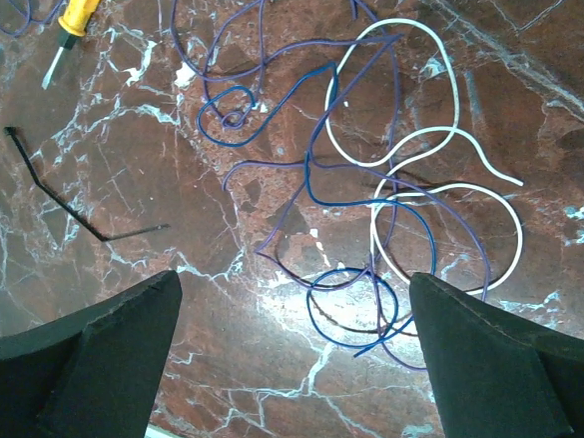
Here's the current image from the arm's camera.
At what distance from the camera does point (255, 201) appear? 27.7 cm.
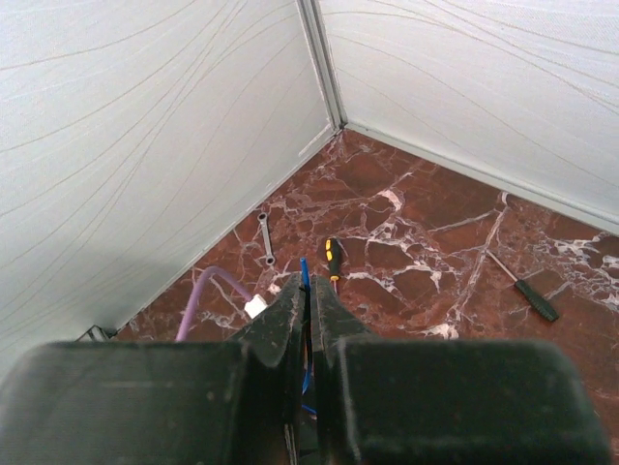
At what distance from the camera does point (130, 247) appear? 73.7 cm.
